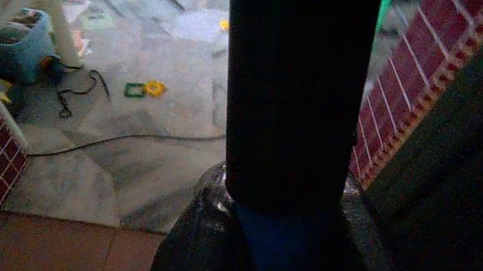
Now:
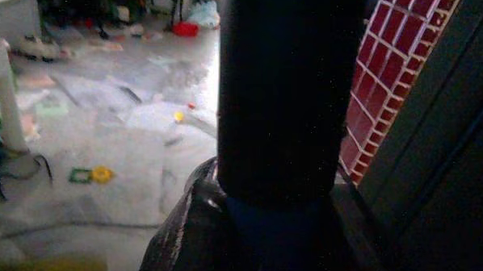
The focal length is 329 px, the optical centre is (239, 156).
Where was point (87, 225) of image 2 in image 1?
[147, 138]
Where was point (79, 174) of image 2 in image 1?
[133, 89]
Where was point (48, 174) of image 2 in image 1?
[104, 89]
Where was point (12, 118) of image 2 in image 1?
[63, 32]
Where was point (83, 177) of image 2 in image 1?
[137, 92]
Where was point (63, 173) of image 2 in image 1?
[118, 87]
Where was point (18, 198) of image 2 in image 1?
[81, 113]
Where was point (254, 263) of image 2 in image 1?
on the gripper
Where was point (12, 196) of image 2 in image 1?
[76, 111]
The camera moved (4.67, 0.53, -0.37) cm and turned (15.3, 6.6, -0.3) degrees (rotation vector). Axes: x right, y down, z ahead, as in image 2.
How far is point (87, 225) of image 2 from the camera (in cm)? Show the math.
Same point in image 1: (147, 138)
Lens distortion: small
Without the rotation = (147, 138) rotated by (-15.3, -6.6, 0.3) degrees = (102, 228)
Parallax in x = 102 - 87 = 15 px
Pixels from centre = 102 - 239 = -137 px
Depth = (focal length * move right - pixels from centre * move ahead) / parallax = (329 * 4.67 - (-137) * (-0.37)) / 15 = (1536.43 - 50.69) / 15 = 1485.74 / 15 = 99.0 cm
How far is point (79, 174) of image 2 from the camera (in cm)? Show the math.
Same point in image 1: (133, 89)
Lens distortion: small
Without the rotation = (133, 89) rotated by (-15.3, -6.6, 0.3) degrees = (92, 176)
Parallax in x = 92 - 79 = 13 px
Pixels from centre = 92 - 239 = -147 px
Depth = (focal length * move right - pixels from centre * move ahead) / parallax = (329 * 4.67 - (-147) * (-0.37)) / 13 = (1536.43 - 54.39) / 13 = 1482.04 / 13 = 114.0 cm
